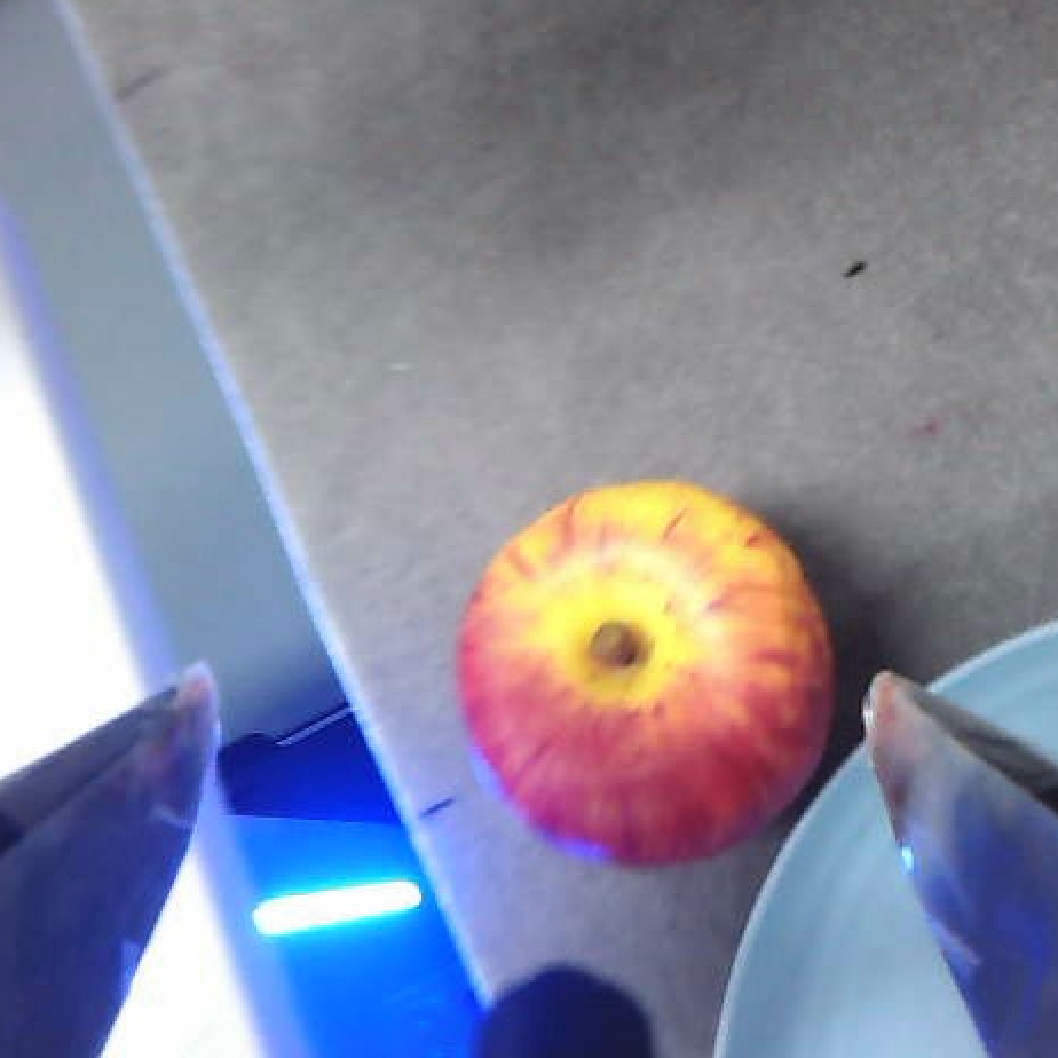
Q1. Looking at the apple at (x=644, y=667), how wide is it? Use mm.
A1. About 66 mm, judging by the image.

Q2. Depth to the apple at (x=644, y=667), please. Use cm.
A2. The apple at (x=644, y=667) sits about 17.8 cm away.

